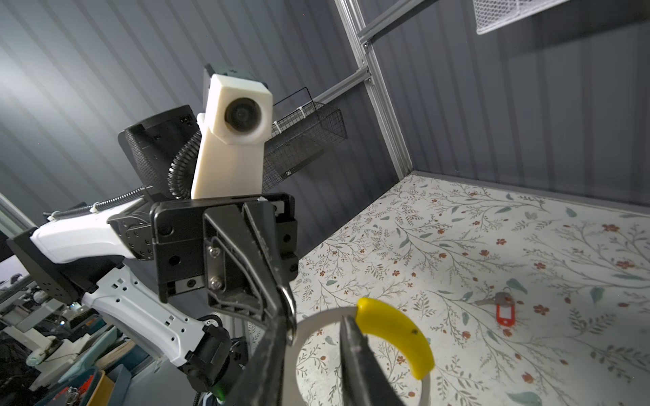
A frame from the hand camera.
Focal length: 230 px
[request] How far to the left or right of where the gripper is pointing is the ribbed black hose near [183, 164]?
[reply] Estimate: 0.109 m left.
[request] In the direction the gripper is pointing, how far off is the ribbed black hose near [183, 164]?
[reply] That'd be 0.128 m.
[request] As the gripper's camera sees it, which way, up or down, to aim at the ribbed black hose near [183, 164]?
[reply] It's up.
